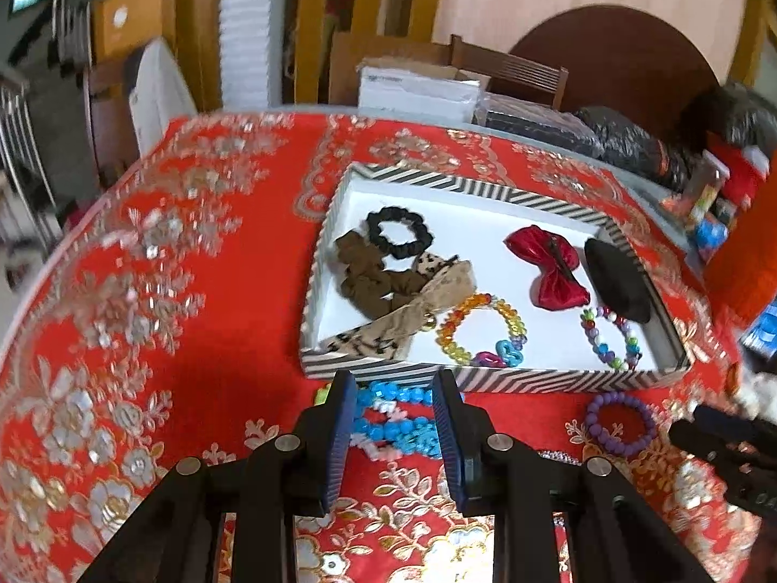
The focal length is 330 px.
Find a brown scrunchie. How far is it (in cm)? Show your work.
Location: (366, 286)
Endpoints: (338, 259), (407, 303)
Apparent size = √((407 − 338)² + (303 − 259)²) = 82 px
Actual size ≈ 5.8 cm
Distance = focal length × actual size ÷ apparent size = 330 × 5.8 ÷ 82 = 23.3 cm
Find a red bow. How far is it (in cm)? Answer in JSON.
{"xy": [531, 245], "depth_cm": 31.3}
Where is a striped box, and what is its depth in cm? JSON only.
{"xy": [318, 364], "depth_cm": 18.5}
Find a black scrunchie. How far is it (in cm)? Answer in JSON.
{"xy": [414, 220], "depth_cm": 31.3}
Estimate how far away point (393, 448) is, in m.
0.174
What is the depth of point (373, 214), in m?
0.303
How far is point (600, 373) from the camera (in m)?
0.193
